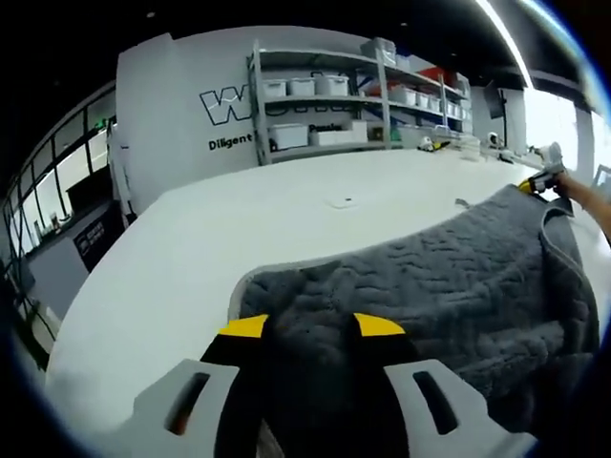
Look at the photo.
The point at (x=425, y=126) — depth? 316.2 centimeters
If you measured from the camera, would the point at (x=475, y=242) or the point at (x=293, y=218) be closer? the point at (x=475, y=242)
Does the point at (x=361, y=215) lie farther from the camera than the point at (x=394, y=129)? no
